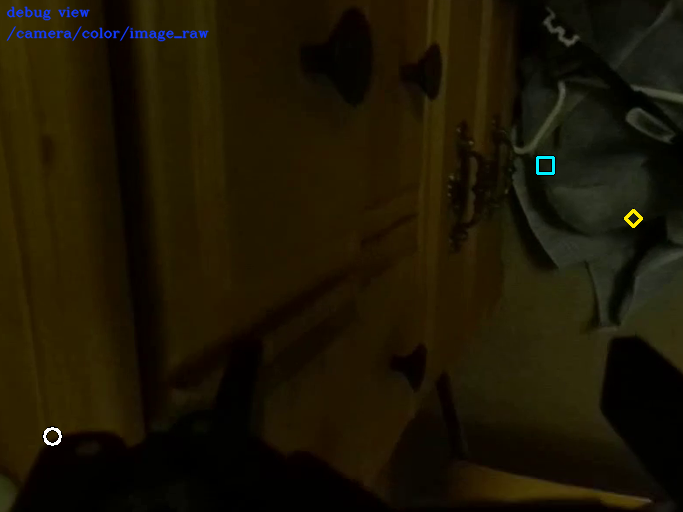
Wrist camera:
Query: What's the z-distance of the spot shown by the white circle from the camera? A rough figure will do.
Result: ~163 millimetres
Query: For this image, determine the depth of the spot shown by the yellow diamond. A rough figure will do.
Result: ~706 millimetres
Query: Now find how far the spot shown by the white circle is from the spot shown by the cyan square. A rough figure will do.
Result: ~674 millimetres
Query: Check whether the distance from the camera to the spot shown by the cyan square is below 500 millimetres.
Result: No
